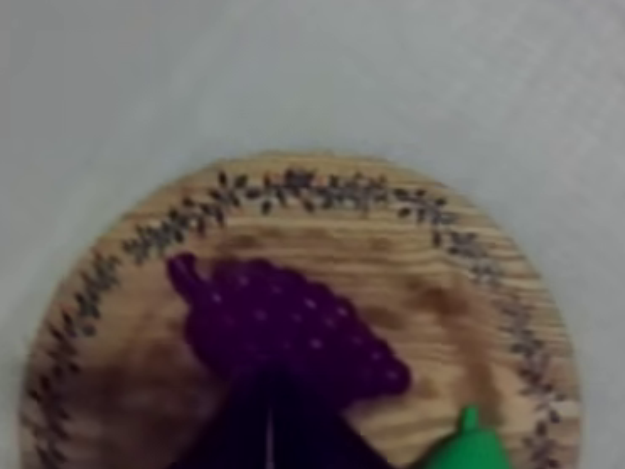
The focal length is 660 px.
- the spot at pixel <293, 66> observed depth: 391 millimeters.
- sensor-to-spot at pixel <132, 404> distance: 356 millimeters.
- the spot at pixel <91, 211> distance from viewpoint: 379 millimeters.
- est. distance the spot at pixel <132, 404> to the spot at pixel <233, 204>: 128 millimeters.
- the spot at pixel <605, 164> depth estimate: 376 millimeters.
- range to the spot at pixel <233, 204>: 366 millimeters.
